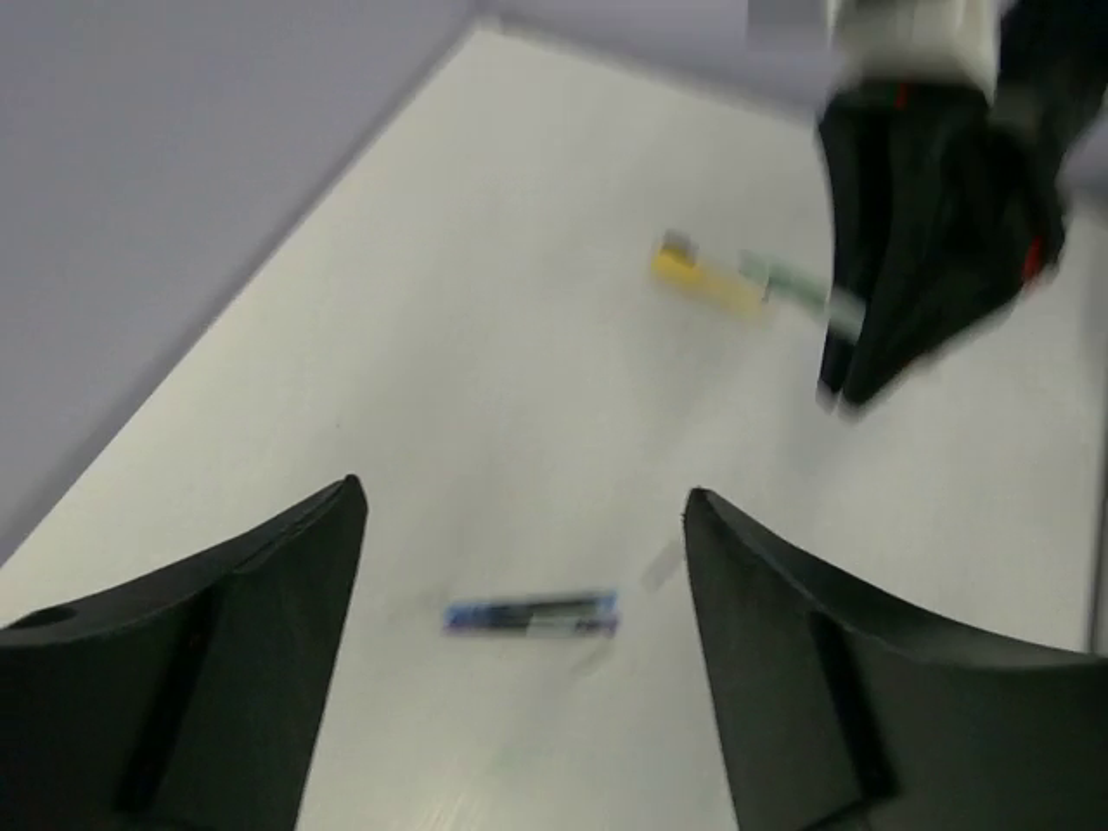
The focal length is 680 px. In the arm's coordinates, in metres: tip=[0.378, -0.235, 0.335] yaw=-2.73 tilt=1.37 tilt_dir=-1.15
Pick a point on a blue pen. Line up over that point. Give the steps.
Blue pen: pixel (530, 613)
Spot straight below the gripper: (560, 684)
Gap right in the picture ≈ -0.020 m
Gap up in the picture ≈ 0.044 m
Picture right, in the arm's axes = (cos(yaw), sin(yaw)) = (cos(-2.73), sin(-2.73)) = (-0.916, -0.400)
Picture up, in the arm's axes = (-sin(yaw), cos(yaw)) = (0.400, -0.916)
Move = gap right × picture right + gap up × picture up = -0.020 × (-0.916, -0.400) + 0.044 × (0.400, -0.916) = (0.036, -0.032) m
New position = tip + move = (0.378, -0.235) + (0.036, -0.032) = (0.414, -0.267) m
Length of the move = √(0.036² + (-0.032)²) = 0.048 m
Lined up already (within 0.02 m)? 0.048 ≥ 0.02, so no
